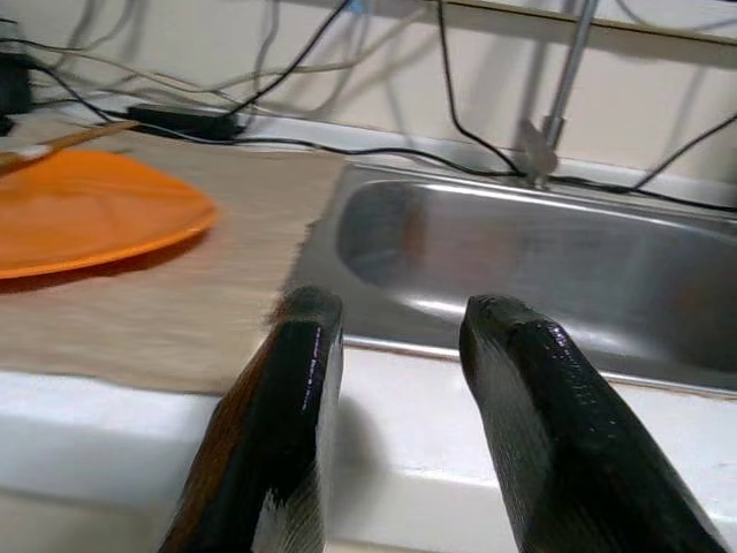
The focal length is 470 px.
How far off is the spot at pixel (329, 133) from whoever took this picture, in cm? 64.3 centimeters
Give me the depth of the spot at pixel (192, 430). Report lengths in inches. 5.9 inches
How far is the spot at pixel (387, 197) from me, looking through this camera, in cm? 54.2 centimeters
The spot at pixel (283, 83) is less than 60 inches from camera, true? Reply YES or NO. YES
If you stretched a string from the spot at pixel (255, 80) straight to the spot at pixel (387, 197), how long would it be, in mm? 253 millimeters
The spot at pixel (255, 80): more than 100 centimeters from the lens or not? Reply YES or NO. NO
